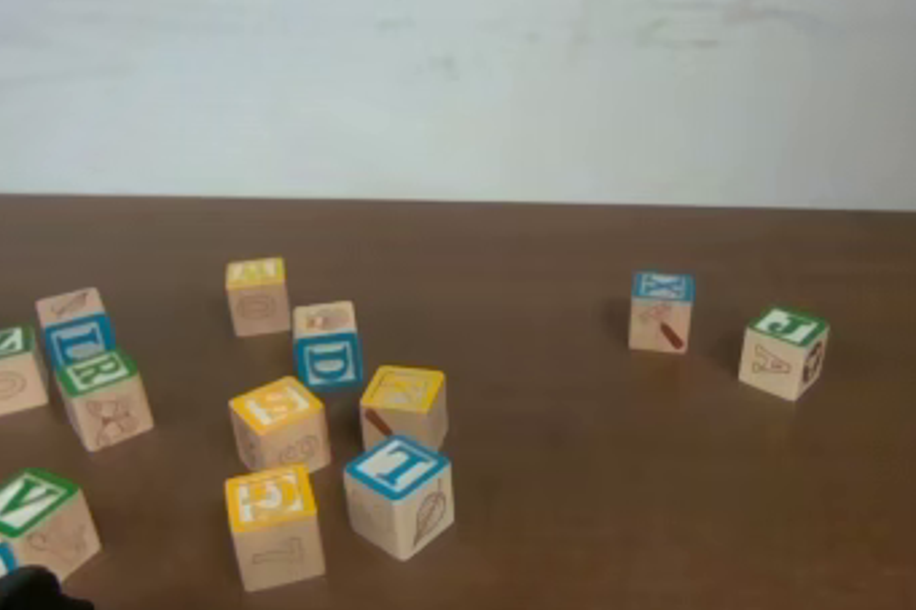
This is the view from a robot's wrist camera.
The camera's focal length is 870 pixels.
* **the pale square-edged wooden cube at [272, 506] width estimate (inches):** 1.2
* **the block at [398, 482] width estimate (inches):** 1.8
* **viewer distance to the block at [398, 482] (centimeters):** 32.5
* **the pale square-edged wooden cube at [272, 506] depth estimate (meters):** 0.315
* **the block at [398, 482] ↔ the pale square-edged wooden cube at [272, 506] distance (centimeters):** 4.6
